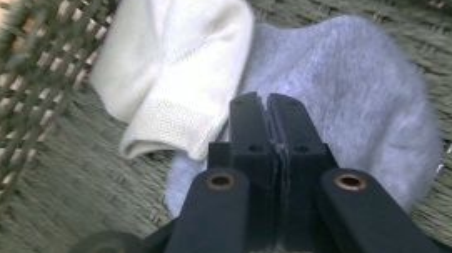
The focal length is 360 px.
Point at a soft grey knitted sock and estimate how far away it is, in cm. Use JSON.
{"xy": [361, 124], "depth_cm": 13.9}
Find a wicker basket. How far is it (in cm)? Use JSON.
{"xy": [7, 180], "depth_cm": 20.3}
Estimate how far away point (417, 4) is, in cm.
17.0
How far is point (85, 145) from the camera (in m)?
0.20
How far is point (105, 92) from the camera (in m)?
0.19
